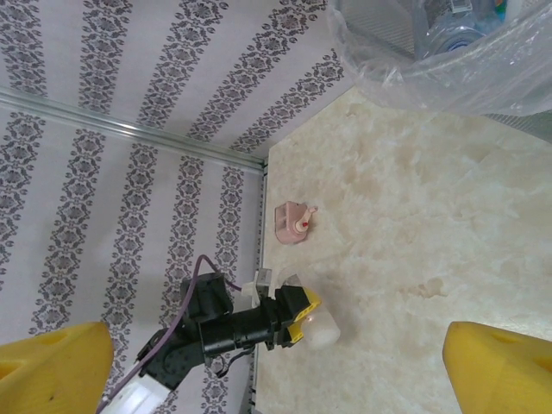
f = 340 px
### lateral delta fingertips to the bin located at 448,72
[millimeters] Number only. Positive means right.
97

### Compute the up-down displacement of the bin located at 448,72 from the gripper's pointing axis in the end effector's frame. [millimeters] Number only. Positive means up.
60

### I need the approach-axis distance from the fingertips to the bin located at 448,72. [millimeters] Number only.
134

